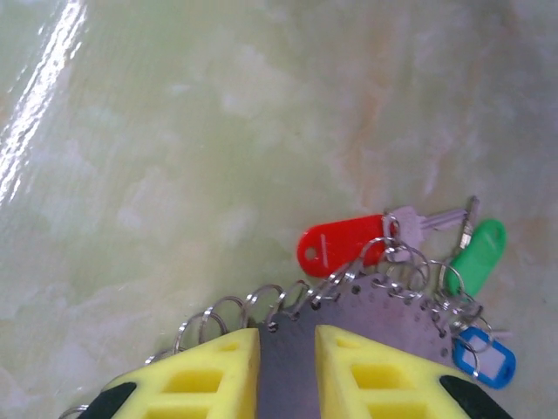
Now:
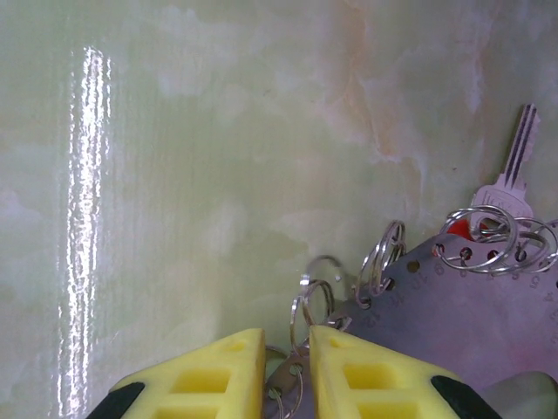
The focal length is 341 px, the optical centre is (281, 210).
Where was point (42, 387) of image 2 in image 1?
[45, 313]
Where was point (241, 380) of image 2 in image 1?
on the gripper
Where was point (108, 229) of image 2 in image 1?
[146, 197]
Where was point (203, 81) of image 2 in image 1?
[255, 109]
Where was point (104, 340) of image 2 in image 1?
[113, 287]
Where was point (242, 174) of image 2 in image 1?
[262, 188]
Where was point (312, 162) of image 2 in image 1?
[313, 196]
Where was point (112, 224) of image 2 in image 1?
[151, 195]
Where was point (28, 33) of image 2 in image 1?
[133, 22]
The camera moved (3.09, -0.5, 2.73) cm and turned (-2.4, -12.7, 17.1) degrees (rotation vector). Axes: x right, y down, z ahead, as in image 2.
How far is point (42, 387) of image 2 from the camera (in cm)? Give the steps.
Same point in image 1: (45, 313)
Lens distortion: small
With the camera's turn undone = (45, 313) rotated by (2.4, 12.7, -17.1) degrees = (177, 335)
Parallax in x = 177 − 42 = 135 px
Pixels from centre = 177 − 281 = -104 px
Depth = (focal length × move right − pixels from centre × move ahead) / parallax = (341 × 3.09 − (-104) × 2.73) / 135 = (1053.69 − (-283.92)) / 135 = 1337.61 / 135 = 9.9 cm
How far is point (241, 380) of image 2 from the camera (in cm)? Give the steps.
Same point in image 1: it moves with the camera, so can't triangulate
Depth by eye ≈ 6.5 cm
